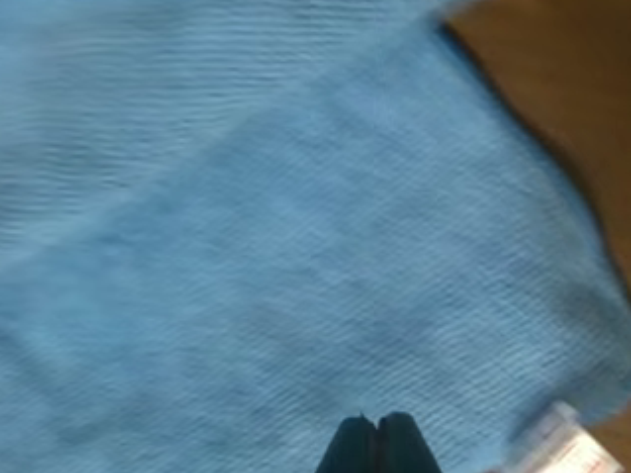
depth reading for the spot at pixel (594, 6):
14.1cm
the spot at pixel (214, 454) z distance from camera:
18.6cm
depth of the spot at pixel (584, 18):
14.2cm
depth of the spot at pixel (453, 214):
15.8cm
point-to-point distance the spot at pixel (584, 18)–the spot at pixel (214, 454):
15.1cm
